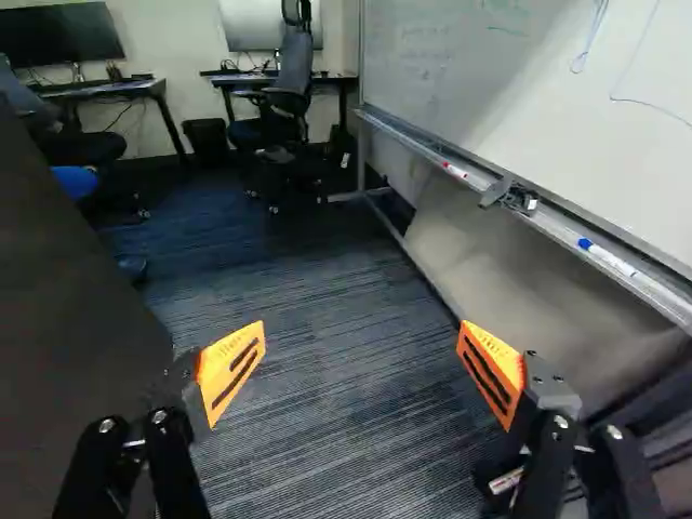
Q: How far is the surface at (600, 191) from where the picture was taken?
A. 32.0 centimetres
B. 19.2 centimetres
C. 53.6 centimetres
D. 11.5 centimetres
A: C
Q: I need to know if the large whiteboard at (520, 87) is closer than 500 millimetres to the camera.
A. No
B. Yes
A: A
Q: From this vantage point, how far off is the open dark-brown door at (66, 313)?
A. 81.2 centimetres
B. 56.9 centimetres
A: B
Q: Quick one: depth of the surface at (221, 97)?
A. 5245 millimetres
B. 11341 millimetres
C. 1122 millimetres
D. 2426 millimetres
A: D
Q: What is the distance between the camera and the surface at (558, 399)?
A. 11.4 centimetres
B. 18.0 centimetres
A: A
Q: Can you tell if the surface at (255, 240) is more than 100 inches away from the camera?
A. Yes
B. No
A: B
